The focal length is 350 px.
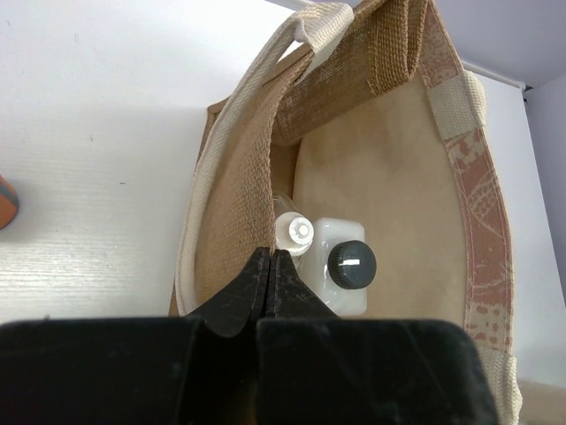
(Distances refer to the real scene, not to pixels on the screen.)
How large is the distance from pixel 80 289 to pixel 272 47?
0.926ft

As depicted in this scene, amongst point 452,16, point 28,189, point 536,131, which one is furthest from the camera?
point 536,131

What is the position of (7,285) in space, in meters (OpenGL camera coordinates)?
(-0.243, -0.059, -0.300)

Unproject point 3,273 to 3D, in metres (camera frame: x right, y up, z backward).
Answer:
(-0.248, -0.049, -0.300)

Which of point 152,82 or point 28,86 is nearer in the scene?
point 28,86

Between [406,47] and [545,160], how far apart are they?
0.741 meters

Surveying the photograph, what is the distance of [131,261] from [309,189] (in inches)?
7.81

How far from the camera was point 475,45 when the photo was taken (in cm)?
65.5

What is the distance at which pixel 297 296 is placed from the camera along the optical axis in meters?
0.092

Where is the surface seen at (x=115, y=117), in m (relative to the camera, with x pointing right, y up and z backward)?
(-0.182, 0.107, -0.367)

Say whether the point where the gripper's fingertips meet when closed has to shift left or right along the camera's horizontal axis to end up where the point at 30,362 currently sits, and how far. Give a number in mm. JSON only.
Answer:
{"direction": "left", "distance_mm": 18}

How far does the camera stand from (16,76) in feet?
1.091

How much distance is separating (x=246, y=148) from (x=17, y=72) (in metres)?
0.305

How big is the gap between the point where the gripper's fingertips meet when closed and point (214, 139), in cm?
8.4

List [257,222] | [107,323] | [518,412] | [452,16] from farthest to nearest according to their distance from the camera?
1. [452,16]
2. [518,412]
3. [257,222]
4. [107,323]

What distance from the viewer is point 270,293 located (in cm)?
9.5

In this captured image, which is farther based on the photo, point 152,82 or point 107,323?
point 152,82

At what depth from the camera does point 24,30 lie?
1.128 ft

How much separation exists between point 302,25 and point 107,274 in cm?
28.7

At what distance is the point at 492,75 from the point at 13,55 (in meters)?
0.814

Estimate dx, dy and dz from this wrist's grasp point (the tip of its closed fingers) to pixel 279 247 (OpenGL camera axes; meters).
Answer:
(0.002, -0.004, -0.080)

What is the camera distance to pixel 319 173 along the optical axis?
0.364 meters

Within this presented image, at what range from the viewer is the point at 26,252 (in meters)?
0.311

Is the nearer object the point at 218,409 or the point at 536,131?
the point at 218,409

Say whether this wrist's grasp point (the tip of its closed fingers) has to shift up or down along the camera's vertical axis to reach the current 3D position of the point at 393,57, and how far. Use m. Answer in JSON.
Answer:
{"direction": "up", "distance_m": 0.114}

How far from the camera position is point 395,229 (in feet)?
0.923

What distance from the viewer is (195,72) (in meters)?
0.418
